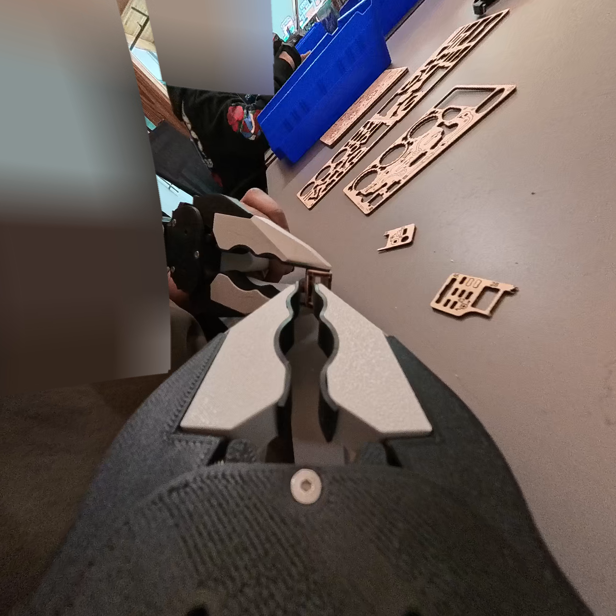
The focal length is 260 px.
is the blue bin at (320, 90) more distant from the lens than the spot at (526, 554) yes
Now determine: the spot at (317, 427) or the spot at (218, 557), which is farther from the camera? the spot at (317, 427)
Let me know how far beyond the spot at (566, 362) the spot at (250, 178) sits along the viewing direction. 36.2 in
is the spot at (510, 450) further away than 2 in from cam yes
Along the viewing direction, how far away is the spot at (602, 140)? 6.3 in
